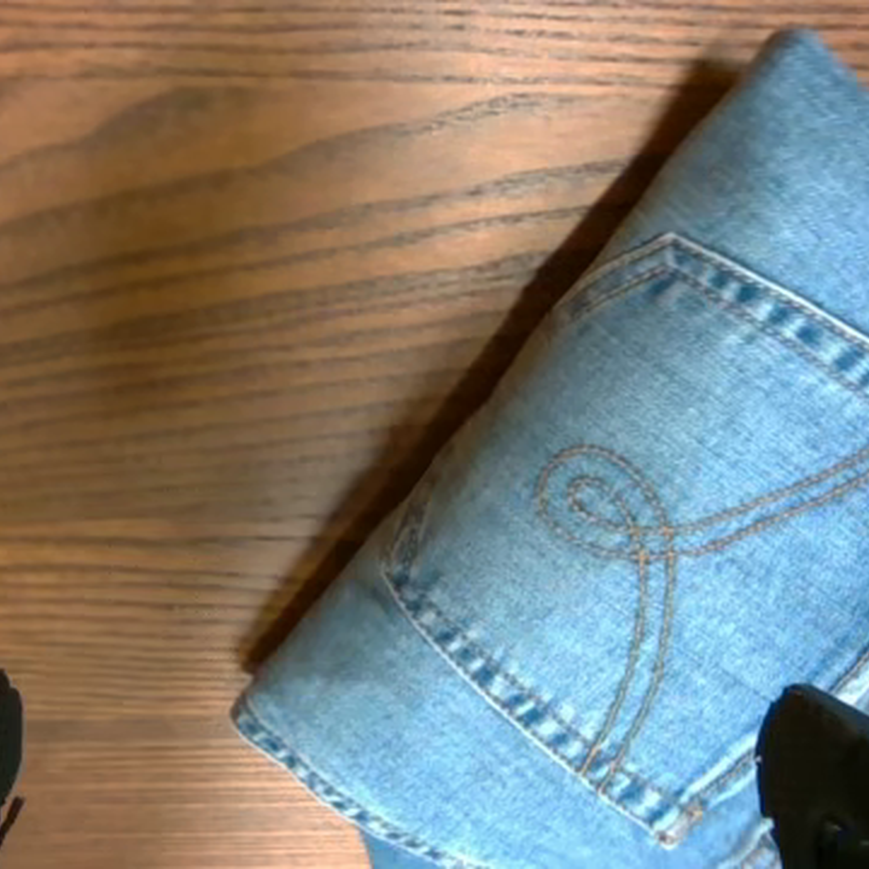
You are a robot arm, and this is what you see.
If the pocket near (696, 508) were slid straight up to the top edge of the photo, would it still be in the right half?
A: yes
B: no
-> A
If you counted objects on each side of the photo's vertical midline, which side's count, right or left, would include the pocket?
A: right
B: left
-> A
